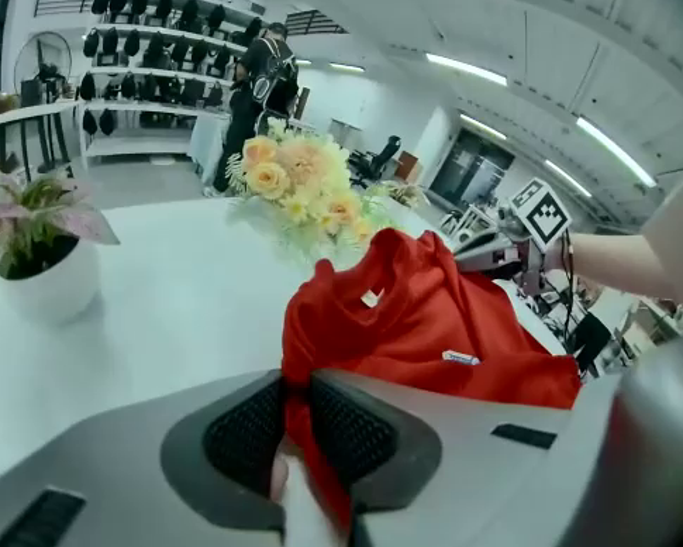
Input: Does point 210,260 appear closer to the camera than point 466,172 in this picture? Return JSON.
Output: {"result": true}
Input: Does point 190,293 appear closer to the camera than point 451,182 in this picture? Return JSON.
Output: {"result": true}
Input: Does point 321,152 appear closer to the camera than point 171,182 in this picture? Return JSON.
Output: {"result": true}
Input: Depth to point 292,277, please. Answer in cm. Return JSON.
Output: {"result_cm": 17.9}
Input: Checking: how far is point 451,182 from point 171,182 (cm)? Return JSON.
Output: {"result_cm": 735.1}
Input: Checking: how far is point 210,260 from point 292,277 (cm)? Return JSON.
Output: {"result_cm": 7.0}
